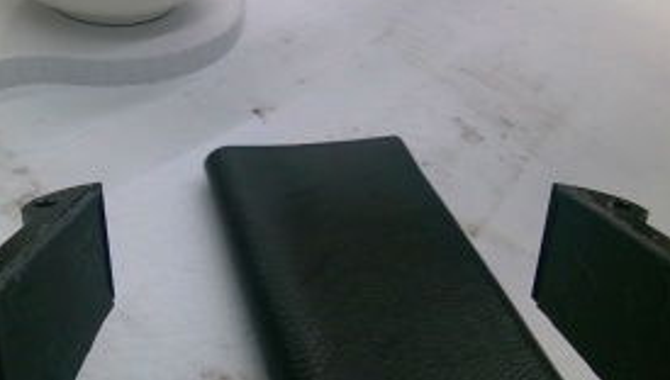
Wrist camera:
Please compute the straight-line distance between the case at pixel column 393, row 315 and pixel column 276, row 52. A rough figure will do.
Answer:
8 inches
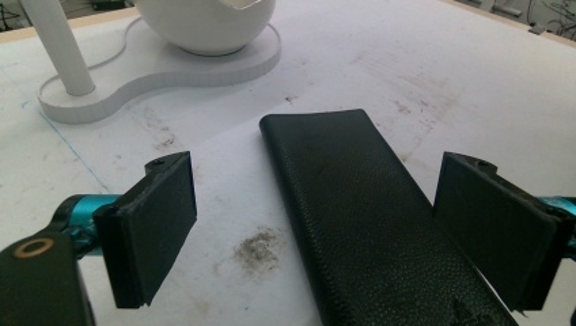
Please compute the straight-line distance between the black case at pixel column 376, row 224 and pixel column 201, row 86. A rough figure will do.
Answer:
8 inches
